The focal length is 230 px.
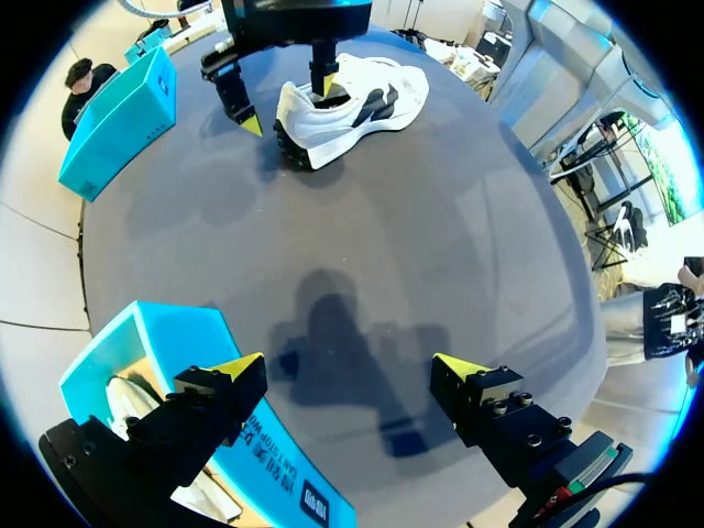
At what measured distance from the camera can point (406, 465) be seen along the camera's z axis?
23.0 centimetres

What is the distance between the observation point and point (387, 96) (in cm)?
25.8

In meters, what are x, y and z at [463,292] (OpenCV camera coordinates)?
(0.149, 0.030, 0.279)

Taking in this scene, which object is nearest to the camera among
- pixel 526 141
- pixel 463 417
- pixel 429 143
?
pixel 463 417

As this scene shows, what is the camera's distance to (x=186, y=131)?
12.11 inches

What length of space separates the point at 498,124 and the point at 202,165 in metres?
0.58

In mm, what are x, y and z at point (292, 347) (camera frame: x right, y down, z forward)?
(-68, 91, 255)

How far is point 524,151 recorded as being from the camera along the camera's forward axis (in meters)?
0.34

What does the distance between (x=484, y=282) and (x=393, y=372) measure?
0.17 meters

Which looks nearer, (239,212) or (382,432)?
(382,432)

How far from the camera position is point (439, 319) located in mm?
271

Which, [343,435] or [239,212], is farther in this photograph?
[239,212]

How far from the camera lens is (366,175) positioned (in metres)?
0.30

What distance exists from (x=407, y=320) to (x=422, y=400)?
109 mm

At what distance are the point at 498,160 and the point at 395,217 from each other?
255 millimetres

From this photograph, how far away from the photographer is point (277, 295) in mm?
265

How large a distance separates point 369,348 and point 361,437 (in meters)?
0.12

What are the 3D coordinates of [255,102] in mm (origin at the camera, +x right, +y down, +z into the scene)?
(-175, -308, 323)

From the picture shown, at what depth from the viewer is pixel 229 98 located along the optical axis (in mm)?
136

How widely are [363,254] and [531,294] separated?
0.913 feet

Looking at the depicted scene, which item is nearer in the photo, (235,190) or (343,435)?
(343,435)

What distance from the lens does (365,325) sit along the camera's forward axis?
10.43 inches

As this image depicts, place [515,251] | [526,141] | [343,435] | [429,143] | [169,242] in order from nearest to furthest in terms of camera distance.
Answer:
1. [343,435]
2. [169,242]
3. [515,251]
4. [429,143]
5. [526,141]
